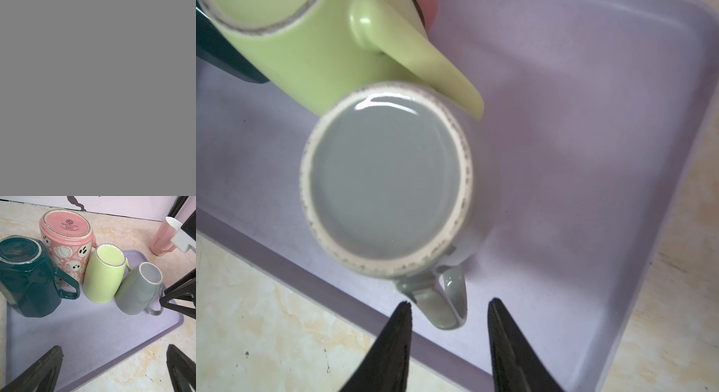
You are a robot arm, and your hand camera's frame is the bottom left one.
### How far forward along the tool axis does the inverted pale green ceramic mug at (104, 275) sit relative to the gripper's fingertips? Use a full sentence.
The axial distance from the jaws to the inverted pale green ceramic mug at (104, 275) is 12cm.

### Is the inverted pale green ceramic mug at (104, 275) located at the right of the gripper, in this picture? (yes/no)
No.

